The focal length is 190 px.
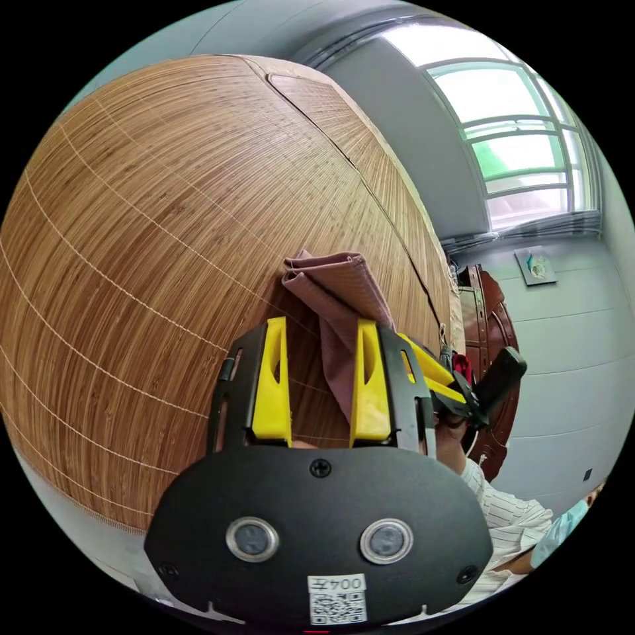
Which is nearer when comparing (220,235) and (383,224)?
(220,235)

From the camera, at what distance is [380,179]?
688 mm

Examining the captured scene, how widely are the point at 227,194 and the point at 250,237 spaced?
0.081m

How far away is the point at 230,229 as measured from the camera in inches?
9.04

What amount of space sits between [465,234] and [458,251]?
0.331m

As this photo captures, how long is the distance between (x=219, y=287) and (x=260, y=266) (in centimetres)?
7.1

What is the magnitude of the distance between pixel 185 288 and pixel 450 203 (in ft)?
10.966

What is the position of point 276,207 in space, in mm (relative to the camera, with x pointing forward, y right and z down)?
(288, -75, -205)

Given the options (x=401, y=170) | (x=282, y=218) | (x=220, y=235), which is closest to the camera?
(x=220, y=235)

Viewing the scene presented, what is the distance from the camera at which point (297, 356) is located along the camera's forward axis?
0.961 ft

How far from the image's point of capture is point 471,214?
203.9 cm

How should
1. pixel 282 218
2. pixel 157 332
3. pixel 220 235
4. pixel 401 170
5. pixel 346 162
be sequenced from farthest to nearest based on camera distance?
pixel 401 170 → pixel 346 162 → pixel 282 218 → pixel 220 235 → pixel 157 332

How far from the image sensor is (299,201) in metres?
0.330

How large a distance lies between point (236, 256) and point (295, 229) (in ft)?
0.439

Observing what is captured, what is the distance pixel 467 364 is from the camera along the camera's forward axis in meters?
1.118

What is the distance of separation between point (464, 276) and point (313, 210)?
3099 millimetres

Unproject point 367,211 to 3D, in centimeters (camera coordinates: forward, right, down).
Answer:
(53.2, 15.7, -36.4)

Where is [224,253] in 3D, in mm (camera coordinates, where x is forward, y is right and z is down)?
(224, -128, -94)

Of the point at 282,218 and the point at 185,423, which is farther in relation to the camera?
the point at 282,218

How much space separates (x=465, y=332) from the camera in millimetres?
1945

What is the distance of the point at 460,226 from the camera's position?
2.316m

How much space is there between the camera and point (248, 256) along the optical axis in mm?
248

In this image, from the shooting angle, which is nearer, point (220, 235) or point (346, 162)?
point (220, 235)
